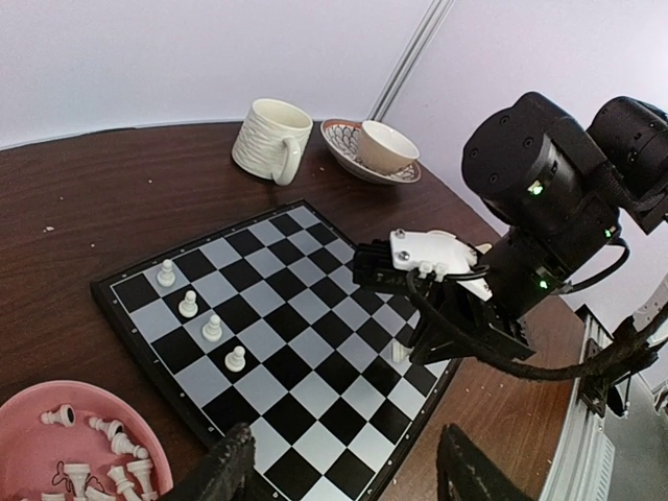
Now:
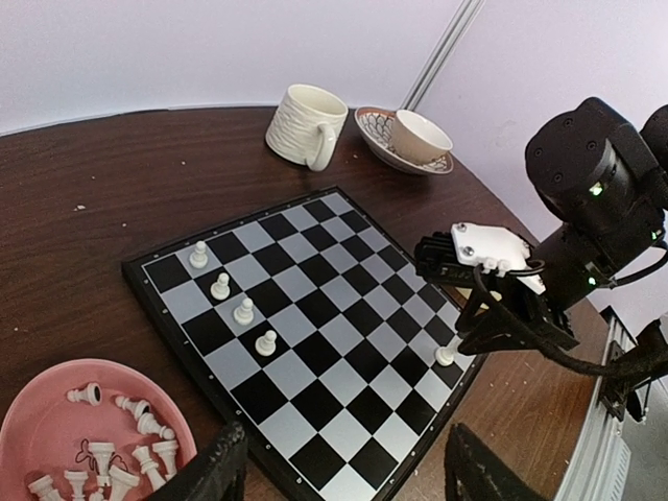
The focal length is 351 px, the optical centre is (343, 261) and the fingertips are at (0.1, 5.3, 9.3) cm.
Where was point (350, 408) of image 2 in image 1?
[323, 421]
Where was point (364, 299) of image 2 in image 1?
[333, 311]
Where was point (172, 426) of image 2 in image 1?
[145, 445]
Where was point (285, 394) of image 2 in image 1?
[257, 409]
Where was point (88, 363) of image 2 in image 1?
[60, 385]
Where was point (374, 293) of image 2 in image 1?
[343, 305]
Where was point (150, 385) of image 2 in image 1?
[122, 405]
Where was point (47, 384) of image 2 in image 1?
[21, 407]
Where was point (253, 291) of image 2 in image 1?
[221, 308]
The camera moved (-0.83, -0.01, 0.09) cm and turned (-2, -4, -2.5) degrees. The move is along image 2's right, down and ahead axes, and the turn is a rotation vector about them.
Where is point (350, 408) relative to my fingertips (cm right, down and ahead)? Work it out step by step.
Match in image 1: (323, 421)
Lens distortion: small
With the camera's turn undone = (323, 421) rotated by (2, 4, 2.5) degrees = (341, 406)
Disparity in x = 341 - 350 = -9 px, too small to triangulate
Depth by eye ≈ 26.0 cm
Right of the camera ≈ 0.5 cm
Down from the camera ≈ 11.6 cm
Offset = (right, down, depth) - fingertips = (0.5, 11.6, 26.0) - (0.1, 5.3, 9.3) = (0.4, 6.3, 16.7) cm
Would the fingertips close on that exact spot? no
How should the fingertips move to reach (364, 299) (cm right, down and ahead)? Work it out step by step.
Match in image 1: (333, 311)
Lens distortion: small
With the camera's turn undone = (333, 311) rotated by (2, 4, 2.5) degrees = (356, 299)
Disparity in x = 356 - 364 = -8 px, too small to triangulate
Depth by eye ≈ 34.2 cm
Right of the camera = (x - centre x) · depth / focal length = (364 - 343) · 34.2 / 351 = 2.0 cm
Down from the camera = (y - centre y) · depth / focal length = (299 - 261) · 34.2 / 351 = 3.7 cm
Offset = (right, down, depth) - fingertips = (2.0, 3.7, 34.2) - (0.1, 5.3, 9.3) = (1.9, -1.6, 24.9) cm
Would the fingertips close on that exact spot? no
